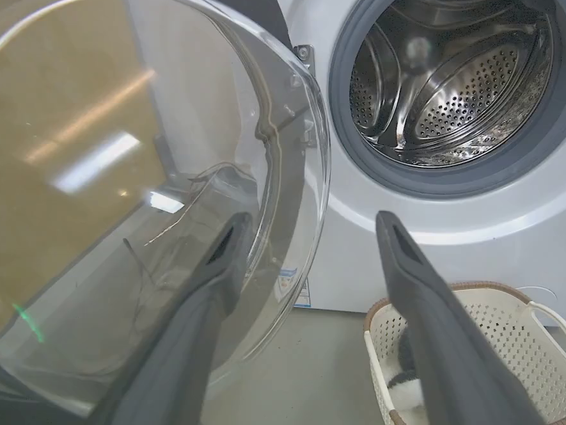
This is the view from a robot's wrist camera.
Query: Tell me which of the spot at pixel 418,6 and the spot at pixel 327,13 sits nearer to the lens.
Result: the spot at pixel 327,13
Query: Checking: how far is the spot at pixel 220,414 from my camera right now?
Result: 56.6 cm
Query: Please report the distance between the lens and the spot at pixel 308,400.
Result: 55.8 cm
Query: Please give distance of the spot at pixel 338,282 from the spot at pixel 220,414.
Result: 30.7 cm
Query: Where along the depth axis is the spot at pixel 559,31, counting from the camera?
Result: 32.6 cm
Query: The spot at pixel 338,282 — depth?
Result: 61.1 cm
Query: Give me the range from the camera to the spot at pixel 317,38.
Result: 39.3 cm
